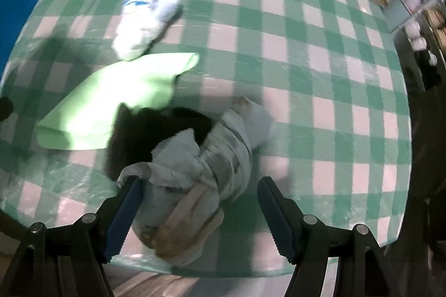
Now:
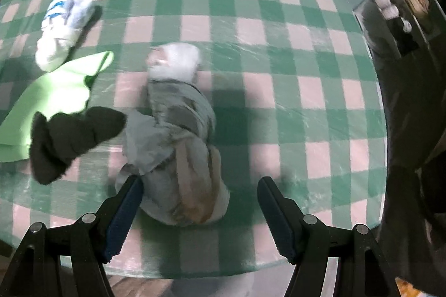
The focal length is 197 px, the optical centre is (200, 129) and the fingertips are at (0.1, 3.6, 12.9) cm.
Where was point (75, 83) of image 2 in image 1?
[160, 79]
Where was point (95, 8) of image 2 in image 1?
[179, 6]
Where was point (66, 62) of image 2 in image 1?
[146, 55]
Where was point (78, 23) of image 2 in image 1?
[164, 17]
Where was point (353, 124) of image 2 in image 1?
[388, 151]
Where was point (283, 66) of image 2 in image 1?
[341, 94]
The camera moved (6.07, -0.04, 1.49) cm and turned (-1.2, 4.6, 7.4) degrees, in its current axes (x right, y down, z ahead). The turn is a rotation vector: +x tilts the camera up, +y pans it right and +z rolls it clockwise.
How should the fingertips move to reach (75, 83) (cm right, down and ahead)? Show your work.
In image 1: (160, 79)
Lens distortion: too large to triangulate
Depth ~ 15.9 cm
Right of the camera ~ -12.0 cm
Down from the camera ~ -4.4 cm
Offset = (right, down, depth) - fingertips = (-12.0, -4.4, 15.9) - (0.1, 3.6, 12.9) = (-12.1, -8.0, 3.0) cm
Between the fingers? no
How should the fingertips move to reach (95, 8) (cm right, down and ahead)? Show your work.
In image 1: (179, 6)
Lens distortion: too large to triangulate
Depth ~ 17.9 cm
Right of the camera ~ -12.6 cm
Down from the camera ~ -14.5 cm
Offset = (right, down, depth) - fingertips = (-12.6, -14.5, 17.9) - (0.1, 3.6, 12.9) = (-12.7, -18.1, 5.0) cm
Between the fingers? no
